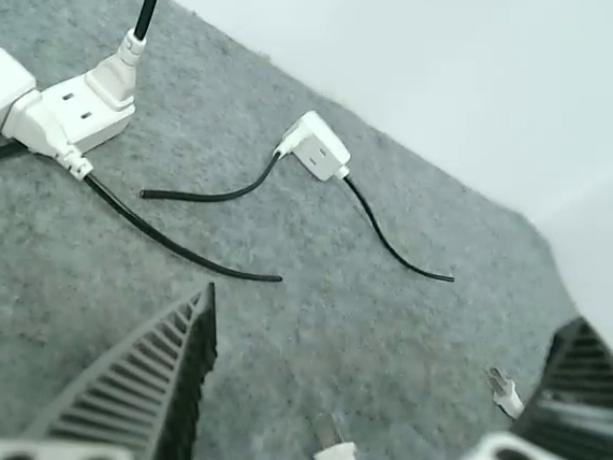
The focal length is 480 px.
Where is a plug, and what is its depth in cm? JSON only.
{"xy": [308, 139], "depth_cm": 36.8}
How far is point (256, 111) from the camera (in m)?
0.38
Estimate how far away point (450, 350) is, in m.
0.36
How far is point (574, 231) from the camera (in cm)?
67.8
